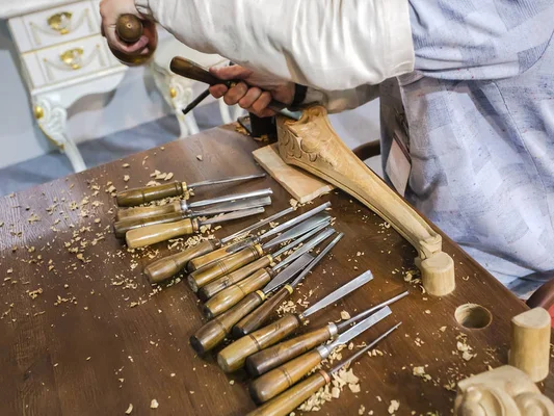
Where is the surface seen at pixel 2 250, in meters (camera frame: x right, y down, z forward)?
(-0.51, 0.08, 0.98)

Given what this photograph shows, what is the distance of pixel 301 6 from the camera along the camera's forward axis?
746 mm

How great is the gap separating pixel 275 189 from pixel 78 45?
158 cm

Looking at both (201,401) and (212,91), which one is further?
(212,91)

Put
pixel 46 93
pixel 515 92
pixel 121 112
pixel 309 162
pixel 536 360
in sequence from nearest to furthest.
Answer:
pixel 536 360 → pixel 515 92 → pixel 309 162 → pixel 46 93 → pixel 121 112

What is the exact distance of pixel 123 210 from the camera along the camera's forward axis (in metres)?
0.99

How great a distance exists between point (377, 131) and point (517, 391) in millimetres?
2170

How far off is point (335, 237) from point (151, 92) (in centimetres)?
224

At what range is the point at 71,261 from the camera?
0.93m

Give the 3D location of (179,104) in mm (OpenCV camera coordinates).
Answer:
(-471, -498, 2523)

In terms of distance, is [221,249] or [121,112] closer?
[221,249]

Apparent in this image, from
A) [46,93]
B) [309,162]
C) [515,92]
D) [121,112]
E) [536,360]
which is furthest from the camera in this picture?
[121,112]

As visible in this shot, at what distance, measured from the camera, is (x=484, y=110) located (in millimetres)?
906

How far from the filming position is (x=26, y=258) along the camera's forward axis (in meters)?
0.95

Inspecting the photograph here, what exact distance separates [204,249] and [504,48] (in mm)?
546

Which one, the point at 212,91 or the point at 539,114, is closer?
the point at 539,114

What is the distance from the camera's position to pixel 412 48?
0.73m

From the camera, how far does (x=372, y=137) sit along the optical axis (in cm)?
259

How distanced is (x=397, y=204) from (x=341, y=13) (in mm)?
334

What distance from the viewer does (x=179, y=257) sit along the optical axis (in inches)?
33.7

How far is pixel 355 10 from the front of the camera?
715 millimetres

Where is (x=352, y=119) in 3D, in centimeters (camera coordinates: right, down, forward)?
(40, -47, 278)

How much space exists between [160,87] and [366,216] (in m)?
1.93
